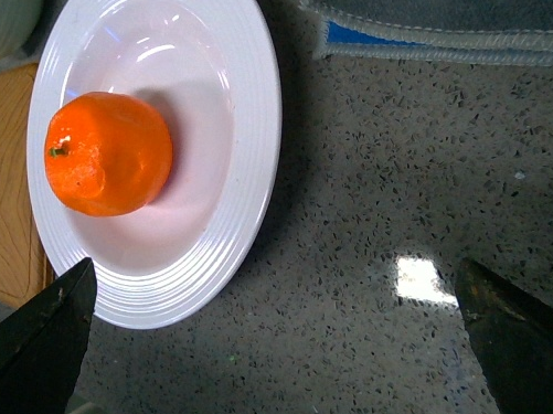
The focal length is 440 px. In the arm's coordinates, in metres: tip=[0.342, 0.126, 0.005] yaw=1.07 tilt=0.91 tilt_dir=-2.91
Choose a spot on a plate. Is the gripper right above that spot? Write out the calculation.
Plate: pixel (162, 27)
Spot straight below the gripper: (419, 247)
Gap right in the image ≈ -0.139 m
Gap up in the image ≈ 0.125 m
Image right, in the arm's axes = (cos(yaw), sin(yaw)) = (cos(1.07), sin(1.07)) = (0.480, 0.877)
Image up, in the arm's axes = (-sin(yaw), cos(yaw)) = (-0.877, 0.480)
Move = gap right × image right + gap up × image up = -0.139 × (0.480, 0.877) + 0.125 × (-0.877, 0.480) = (-0.176, -0.062) m
Goal = tip + move = (0.342, 0.126) + (-0.176, -0.062) = (0.166, 0.064) m
Length of the move = √((-0.176)² + (-0.062)²) = 0.187 m
Lined up (within 0.02 m)? 0.187 ≥ 0.02, so no
